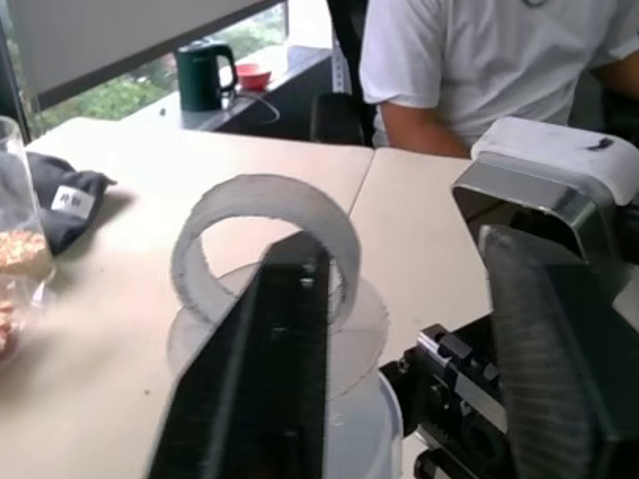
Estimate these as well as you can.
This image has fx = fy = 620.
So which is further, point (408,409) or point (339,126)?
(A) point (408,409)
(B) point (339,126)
(B) point (339,126)
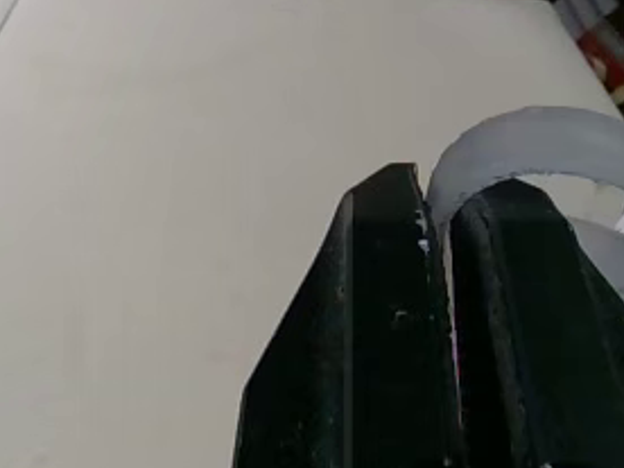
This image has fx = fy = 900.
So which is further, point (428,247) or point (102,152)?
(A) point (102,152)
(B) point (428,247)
(A) point (102,152)
